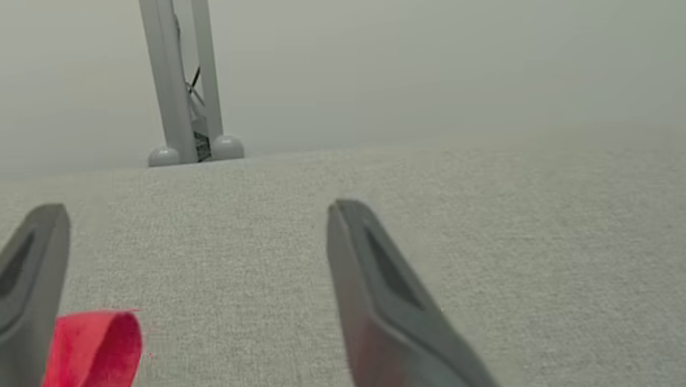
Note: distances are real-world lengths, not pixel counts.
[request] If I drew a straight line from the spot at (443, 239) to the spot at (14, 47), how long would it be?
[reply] 52.9 centimeters
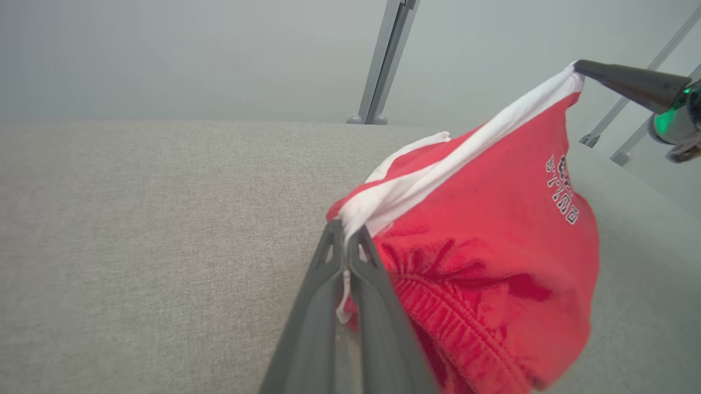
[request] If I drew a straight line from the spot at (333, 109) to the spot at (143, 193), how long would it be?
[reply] 50.1 centimeters
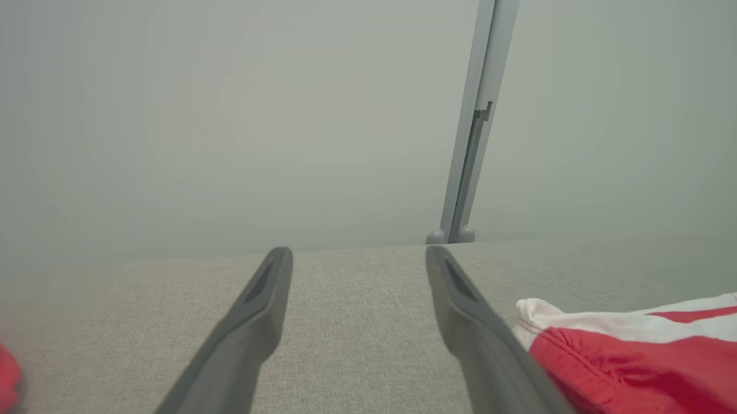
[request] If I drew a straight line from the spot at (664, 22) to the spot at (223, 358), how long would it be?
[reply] 91.7 centimeters
